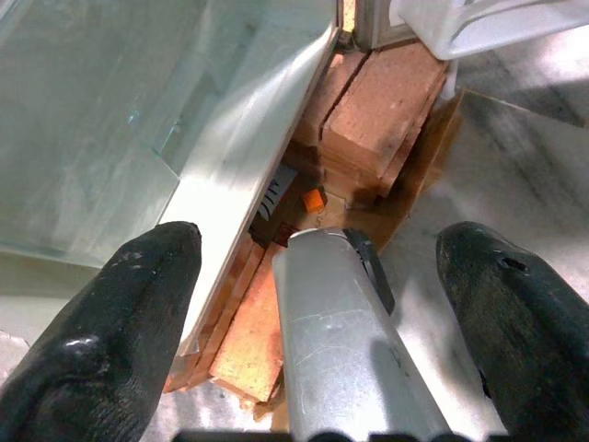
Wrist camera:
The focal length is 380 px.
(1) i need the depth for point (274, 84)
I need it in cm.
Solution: roughly 41.2 centimetres
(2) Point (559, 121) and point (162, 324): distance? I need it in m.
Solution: roughly 0.752 metres
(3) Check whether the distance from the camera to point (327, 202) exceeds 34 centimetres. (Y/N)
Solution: Y
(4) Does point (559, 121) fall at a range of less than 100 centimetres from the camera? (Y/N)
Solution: Y
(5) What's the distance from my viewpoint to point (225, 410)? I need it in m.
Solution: roughly 0.554 metres
